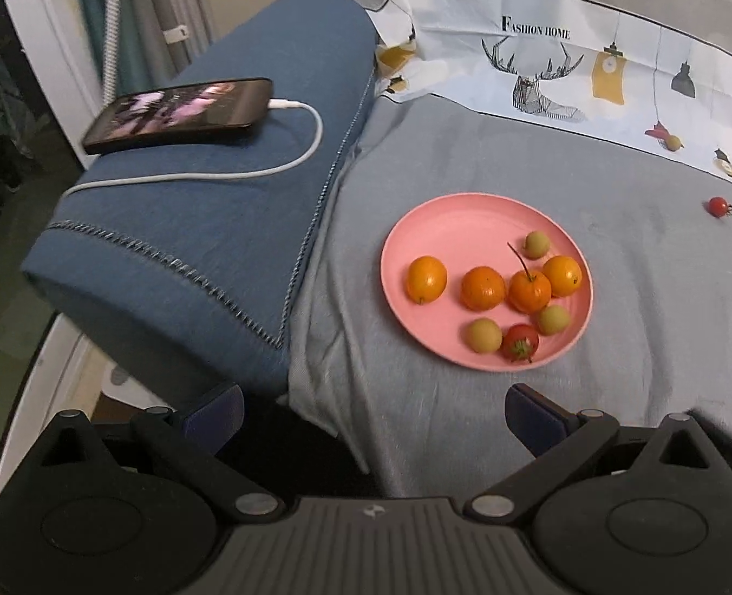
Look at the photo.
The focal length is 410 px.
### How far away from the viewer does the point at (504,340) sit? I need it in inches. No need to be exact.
13 inches from the camera.

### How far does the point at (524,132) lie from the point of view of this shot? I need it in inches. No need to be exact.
Depth: 20 inches.

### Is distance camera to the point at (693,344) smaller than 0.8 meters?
Yes.

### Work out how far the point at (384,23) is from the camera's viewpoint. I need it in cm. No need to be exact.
Depth: 52 centimeters.

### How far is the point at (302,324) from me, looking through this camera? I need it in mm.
I'd estimate 326 millimeters.

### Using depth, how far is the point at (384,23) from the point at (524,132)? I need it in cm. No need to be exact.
28 centimeters or so.

